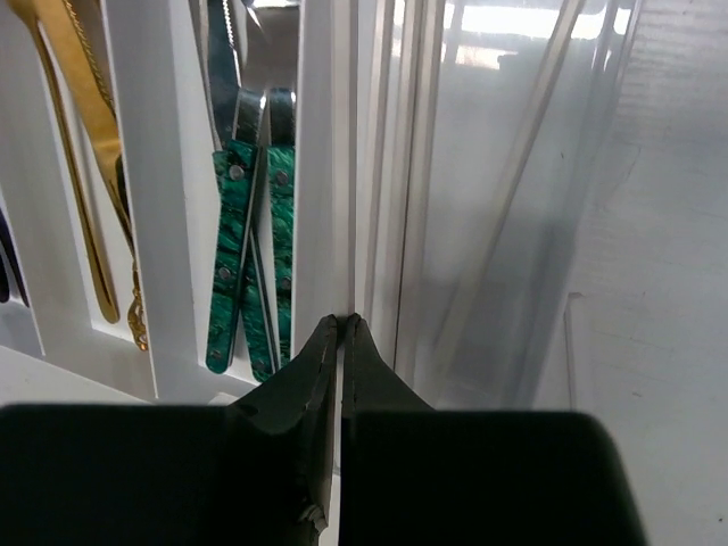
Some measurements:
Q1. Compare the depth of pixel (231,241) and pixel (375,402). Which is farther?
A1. pixel (231,241)

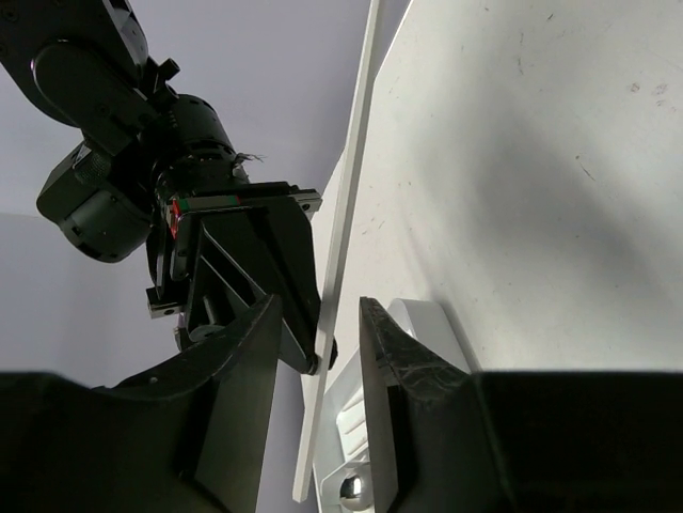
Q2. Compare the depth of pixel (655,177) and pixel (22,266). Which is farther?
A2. pixel (22,266)

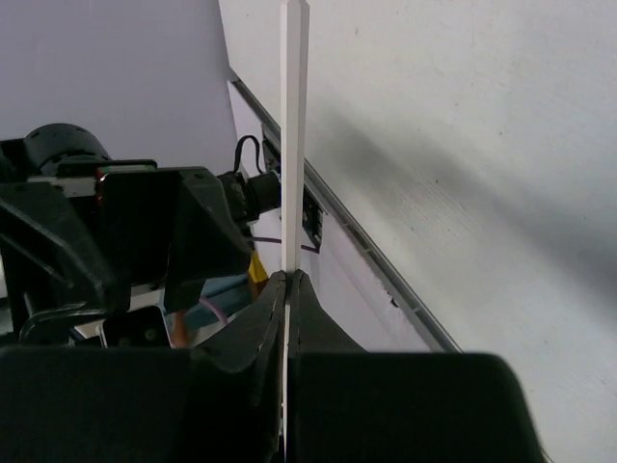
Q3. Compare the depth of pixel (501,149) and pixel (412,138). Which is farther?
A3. pixel (412,138)

